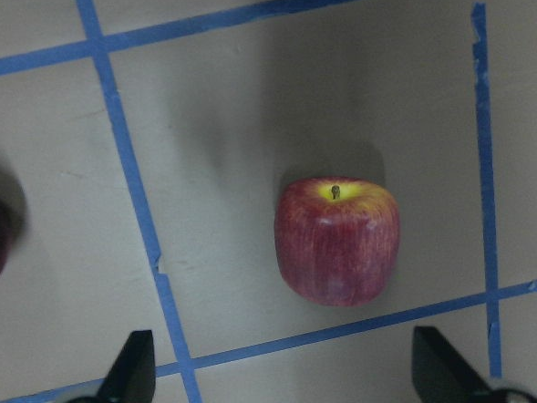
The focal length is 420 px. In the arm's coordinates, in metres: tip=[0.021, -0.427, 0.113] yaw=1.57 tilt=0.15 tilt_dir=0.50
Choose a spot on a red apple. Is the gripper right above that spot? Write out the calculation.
Red apple: at (337, 222)
Spot straight below the gripper: (252, 219)
Gap right in the image ≈ 0.041 m
Gap up in the image ≈ 0.019 m
Image right, in the arm's axes = (cos(yaw), sin(yaw)) = (cos(1.57), sin(1.57)) = (0.001, 1.000)
Image up, in the arm's axes = (-sin(yaw), cos(yaw)) = (-1.000, 0.001)
Move = gap right · image right + gap up · image up = 0.041 · (0.001, 1.000) + 0.019 · (-1.000, 0.001) = (-0.019, 0.041) m
Goal = tip + move = (0.021, -0.427) + (-0.019, 0.041) = (0.002, -0.386) m
Distance to move = √((-0.019)² + 0.041²) = 0.045 m
Lined up (within 0.02 m)? 0.045 ≥ 0.02, so no
